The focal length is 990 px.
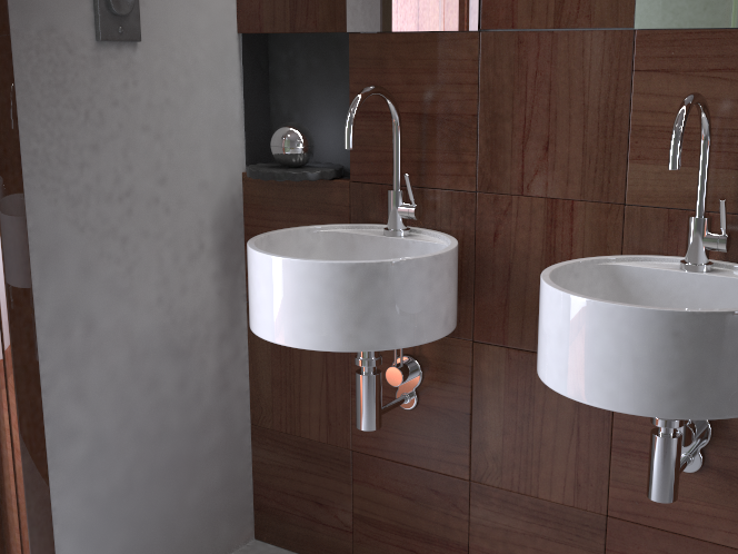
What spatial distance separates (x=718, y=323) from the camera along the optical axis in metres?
1.41

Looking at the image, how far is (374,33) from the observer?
208cm

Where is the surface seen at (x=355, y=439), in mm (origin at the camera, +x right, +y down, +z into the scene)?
(-32, 382, 2308)

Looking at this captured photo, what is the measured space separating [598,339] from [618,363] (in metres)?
0.05

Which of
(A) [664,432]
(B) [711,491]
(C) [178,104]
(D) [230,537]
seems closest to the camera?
(A) [664,432]

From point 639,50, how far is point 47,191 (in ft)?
3.73

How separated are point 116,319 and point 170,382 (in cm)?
23

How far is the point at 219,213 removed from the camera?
231 centimetres

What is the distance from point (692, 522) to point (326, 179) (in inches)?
41.1

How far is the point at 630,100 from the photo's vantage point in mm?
1797

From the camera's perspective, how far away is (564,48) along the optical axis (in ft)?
6.07

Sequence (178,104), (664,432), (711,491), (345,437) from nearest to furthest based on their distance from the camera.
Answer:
(664,432) → (711,491) → (178,104) → (345,437)

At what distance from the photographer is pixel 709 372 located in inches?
55.9

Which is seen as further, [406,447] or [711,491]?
[406,447]

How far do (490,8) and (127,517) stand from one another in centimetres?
133

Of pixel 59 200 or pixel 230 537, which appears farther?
pixel 230 537

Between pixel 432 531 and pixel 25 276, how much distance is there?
1.04 m

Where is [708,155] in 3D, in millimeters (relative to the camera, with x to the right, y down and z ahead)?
(585, -210, 1681)

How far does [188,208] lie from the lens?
222cm

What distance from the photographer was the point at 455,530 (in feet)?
7.20

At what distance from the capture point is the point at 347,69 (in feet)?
7.46

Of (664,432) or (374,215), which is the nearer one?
(664,432)

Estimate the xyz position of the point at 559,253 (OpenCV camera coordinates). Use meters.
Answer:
(0.38, -0.05, 1.93)
